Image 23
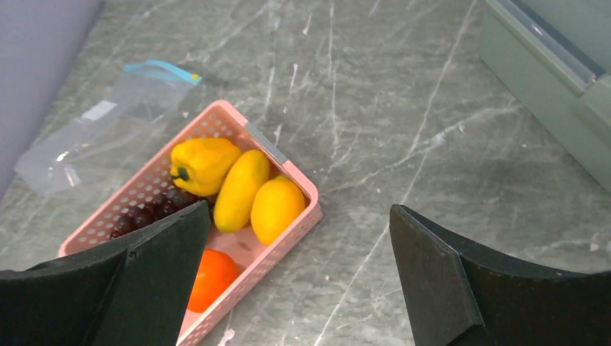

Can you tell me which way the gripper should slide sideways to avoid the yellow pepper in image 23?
Right
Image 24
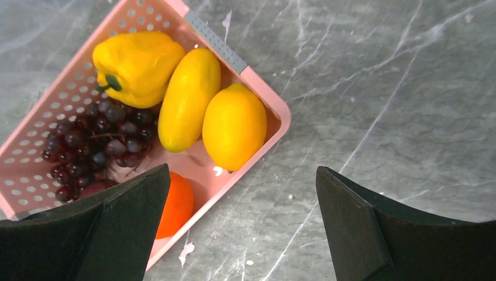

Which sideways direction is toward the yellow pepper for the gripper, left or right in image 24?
Left
